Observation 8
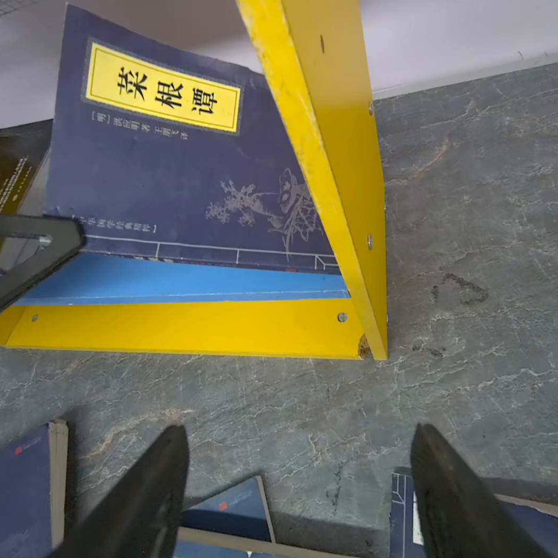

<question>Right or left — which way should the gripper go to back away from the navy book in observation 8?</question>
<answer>Right.</answer>
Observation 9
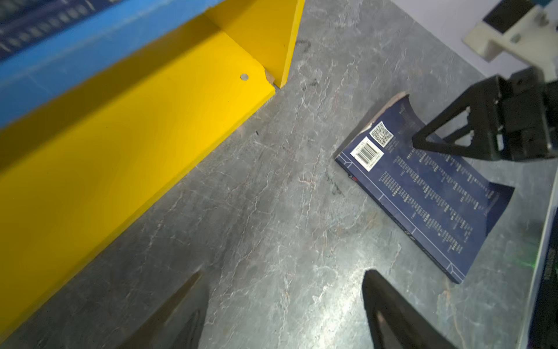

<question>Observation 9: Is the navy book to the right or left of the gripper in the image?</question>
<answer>Right.</answer>
